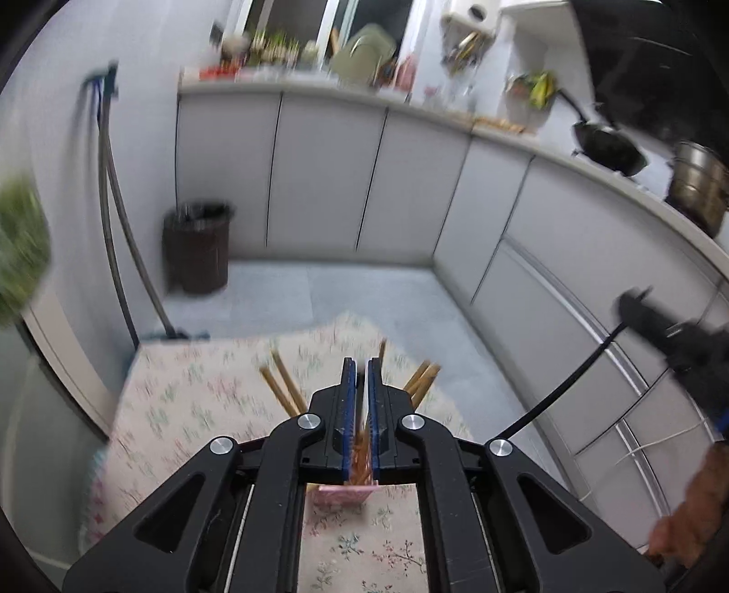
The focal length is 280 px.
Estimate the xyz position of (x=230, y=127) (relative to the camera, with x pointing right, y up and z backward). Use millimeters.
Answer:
(-492, 624, -800)

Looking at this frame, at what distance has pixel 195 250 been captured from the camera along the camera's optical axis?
0.812 meters

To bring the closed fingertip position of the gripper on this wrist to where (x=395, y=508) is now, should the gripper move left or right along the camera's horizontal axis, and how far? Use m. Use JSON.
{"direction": "right", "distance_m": 0.042}

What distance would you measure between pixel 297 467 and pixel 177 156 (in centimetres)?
117.1

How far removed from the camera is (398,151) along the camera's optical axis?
1.029 metres

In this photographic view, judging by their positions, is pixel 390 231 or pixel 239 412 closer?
pixel 239 412

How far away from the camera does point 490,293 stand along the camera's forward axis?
100.3cm

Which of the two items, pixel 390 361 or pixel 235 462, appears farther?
pixel 390 361

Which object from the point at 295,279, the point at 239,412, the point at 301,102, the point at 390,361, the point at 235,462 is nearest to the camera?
the point at 235,462

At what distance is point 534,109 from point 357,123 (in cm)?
115.0

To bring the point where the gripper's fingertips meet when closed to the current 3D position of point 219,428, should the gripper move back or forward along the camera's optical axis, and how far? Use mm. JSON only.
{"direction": "forward", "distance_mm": 213}

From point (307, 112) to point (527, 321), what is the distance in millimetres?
1062

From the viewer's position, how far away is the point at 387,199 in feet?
3.788

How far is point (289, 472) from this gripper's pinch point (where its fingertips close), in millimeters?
75

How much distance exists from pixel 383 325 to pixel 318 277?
0.368 m

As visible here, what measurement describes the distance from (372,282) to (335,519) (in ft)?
3.395

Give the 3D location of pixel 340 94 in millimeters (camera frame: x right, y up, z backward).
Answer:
(-89, 738, -820)

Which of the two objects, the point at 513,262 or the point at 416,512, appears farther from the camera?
the point at 513,262

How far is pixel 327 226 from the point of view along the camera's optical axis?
1.173 metres

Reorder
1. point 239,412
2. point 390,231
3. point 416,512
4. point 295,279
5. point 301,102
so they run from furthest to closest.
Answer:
1. point 390,231
2. point 295,279
3. point 301,102
4. point 239,412
5. point 416,512

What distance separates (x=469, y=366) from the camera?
94.9 centimetres

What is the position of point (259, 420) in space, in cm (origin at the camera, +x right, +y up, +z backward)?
(-15.9, -18.4, -37.3)

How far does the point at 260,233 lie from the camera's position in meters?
1.110

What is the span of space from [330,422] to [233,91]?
110.3cm

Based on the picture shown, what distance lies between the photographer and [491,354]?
1.018m

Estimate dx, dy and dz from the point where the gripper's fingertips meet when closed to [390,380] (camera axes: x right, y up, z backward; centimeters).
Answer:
(4.7, -11.4, -36.3)

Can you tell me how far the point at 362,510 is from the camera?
0.302 meters
